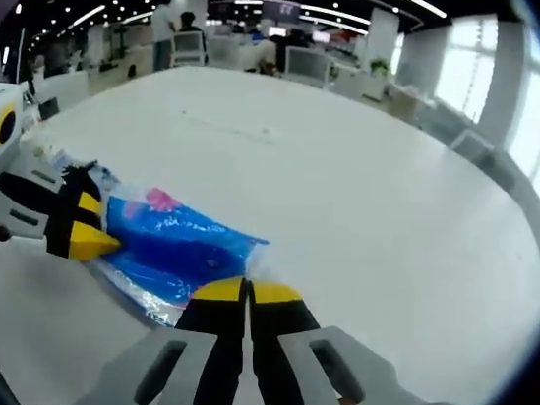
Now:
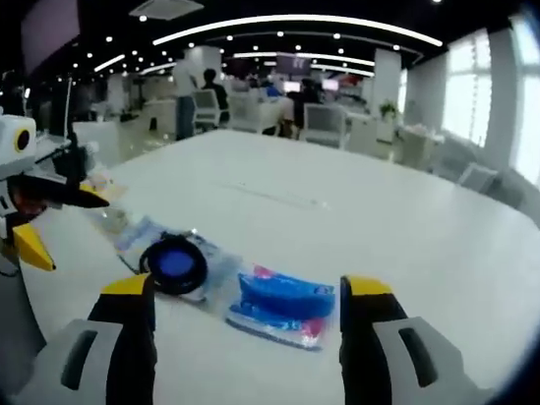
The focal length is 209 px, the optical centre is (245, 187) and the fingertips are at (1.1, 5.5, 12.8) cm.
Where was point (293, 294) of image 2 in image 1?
[182, 235]
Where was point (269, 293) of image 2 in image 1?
[144, 231]
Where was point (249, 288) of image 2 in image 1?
[120, 220]
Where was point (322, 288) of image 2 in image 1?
[231, 233]
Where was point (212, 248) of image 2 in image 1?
[114, 182]
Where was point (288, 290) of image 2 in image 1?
[178, 231]
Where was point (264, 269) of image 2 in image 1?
[166, 197]
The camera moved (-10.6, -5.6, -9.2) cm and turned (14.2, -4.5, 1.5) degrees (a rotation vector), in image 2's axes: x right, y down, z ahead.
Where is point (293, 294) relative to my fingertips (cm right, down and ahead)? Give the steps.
Match in image 1: (182, 235)
Lens distortion: too large to triangulate
Depth ≈ 23.7 cm
Right of the camera ≈ 6.2 cm
Down from the camera ≈ 13.6 cm
From the fingertips = (right, down, depth) - fingertips = (6.2, 13.6, 23.7) - (1.1, 5.5, 12.8) = (5.1, 8.1, 10.9) cm
Between the fingers? no
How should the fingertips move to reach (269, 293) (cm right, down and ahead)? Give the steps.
Match in image 1: (144, 231)
Lens distortion: too large to triangulate
Depth ≈ 24.0 cm
Right of the camera ≈ 3.0 cm
Down from the camera ≈ 13.4 cm
From the fingertips = (right, down, depth) - fingertips = (3.0, 13.4, 24.0) - (1.1, 5.5, 12.8) = (1.9, 7.9, 11.2) cm
Between the fingers? no
